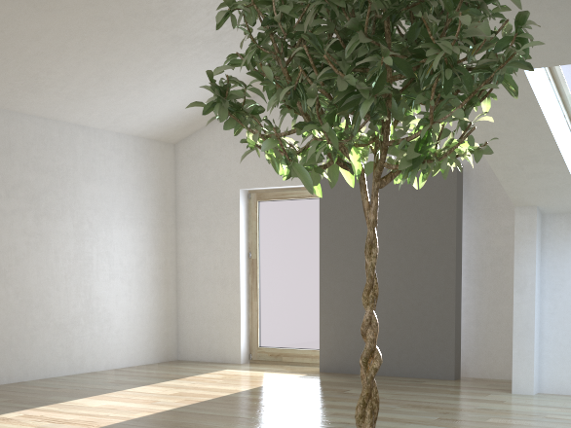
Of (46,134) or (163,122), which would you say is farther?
(163,122)

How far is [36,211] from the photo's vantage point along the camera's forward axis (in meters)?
9.21

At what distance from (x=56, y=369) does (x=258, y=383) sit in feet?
7.59

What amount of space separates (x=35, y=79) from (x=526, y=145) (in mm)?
4666

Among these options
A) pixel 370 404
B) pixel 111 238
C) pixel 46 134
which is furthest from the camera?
pixel 111 238

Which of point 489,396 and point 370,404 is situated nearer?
point 370,404

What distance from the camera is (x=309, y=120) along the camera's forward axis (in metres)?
2.07

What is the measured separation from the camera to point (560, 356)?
779cm

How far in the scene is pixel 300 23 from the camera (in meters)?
2.03

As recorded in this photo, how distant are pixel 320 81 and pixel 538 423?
16.6ft

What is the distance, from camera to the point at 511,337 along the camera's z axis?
350 inches

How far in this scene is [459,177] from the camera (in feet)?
29.7

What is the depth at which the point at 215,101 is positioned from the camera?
208 centimetres

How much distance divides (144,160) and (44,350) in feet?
9.09

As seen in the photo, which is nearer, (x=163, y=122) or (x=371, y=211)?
(x=371, y=211)

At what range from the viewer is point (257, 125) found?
83.7 inches

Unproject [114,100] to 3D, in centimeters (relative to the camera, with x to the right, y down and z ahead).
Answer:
(-183, -120, 957)

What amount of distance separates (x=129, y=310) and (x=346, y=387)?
3253mm

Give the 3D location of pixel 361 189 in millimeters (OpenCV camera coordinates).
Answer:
(187, -58, 2137)

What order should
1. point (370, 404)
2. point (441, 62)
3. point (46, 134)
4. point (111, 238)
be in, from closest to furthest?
point (441, 62) < point (370, 404) < point (46, 134) < point (111, 238)

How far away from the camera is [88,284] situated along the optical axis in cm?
979

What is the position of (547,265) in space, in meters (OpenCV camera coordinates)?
(2.40, 0.47, 7.92)

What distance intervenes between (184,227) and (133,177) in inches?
39.5
